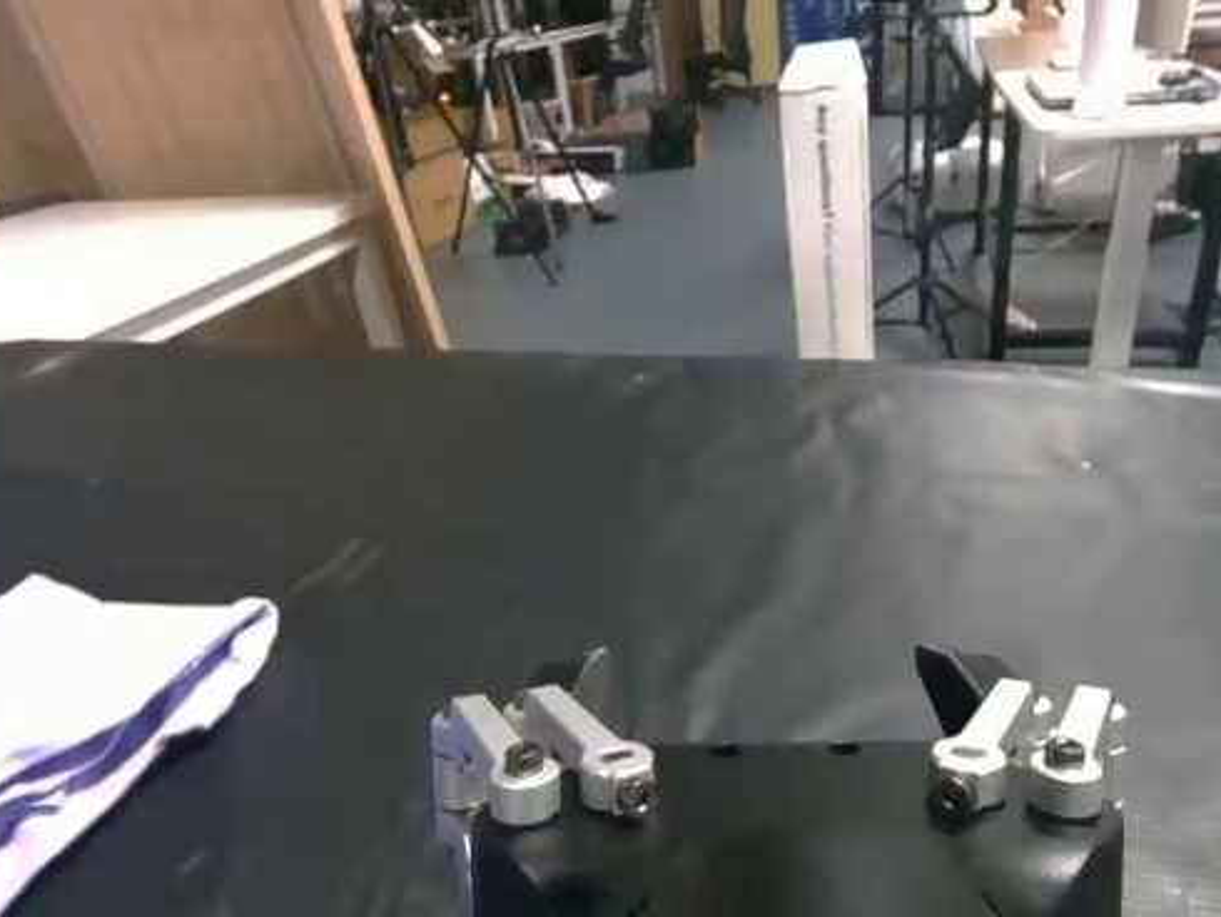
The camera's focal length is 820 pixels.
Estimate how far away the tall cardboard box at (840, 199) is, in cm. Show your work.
Real size: about 10.8 cm
Edge pixels: (789, 202), (869, 198)
Apparent size = sqrt((869 - 789)^2 + (202 - 198)^2) = 80 px
Distance from the camera = focal length * real size / apparent size = 820 * 10.8 / 80 = 110.7 cm
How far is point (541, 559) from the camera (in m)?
0.405
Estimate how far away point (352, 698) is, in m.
0.337
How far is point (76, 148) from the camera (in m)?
1.554
